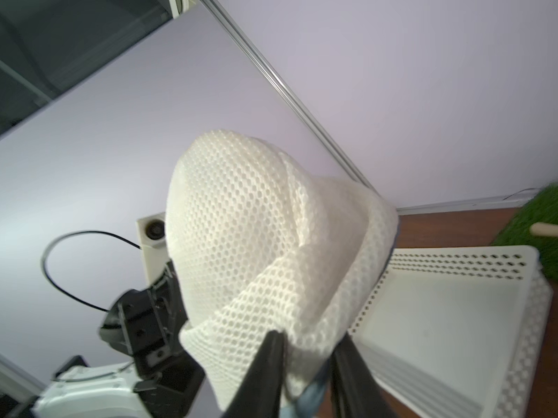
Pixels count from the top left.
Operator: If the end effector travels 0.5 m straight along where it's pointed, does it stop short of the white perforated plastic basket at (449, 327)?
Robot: No
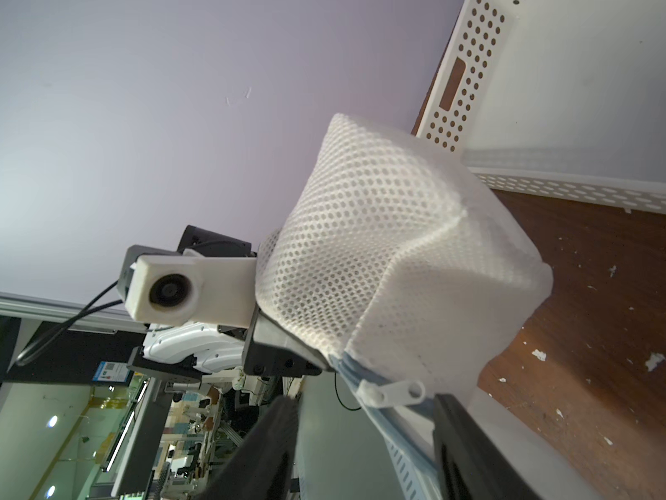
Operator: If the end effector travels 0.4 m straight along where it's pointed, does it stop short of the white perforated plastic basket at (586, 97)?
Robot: No
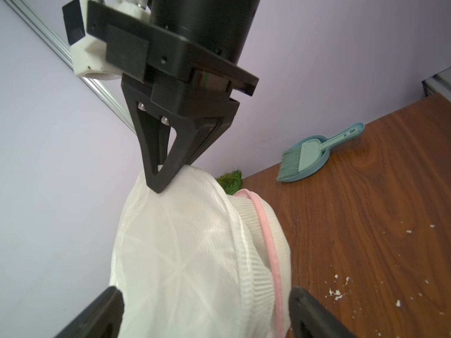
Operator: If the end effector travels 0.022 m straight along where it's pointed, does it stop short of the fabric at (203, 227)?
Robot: Yes
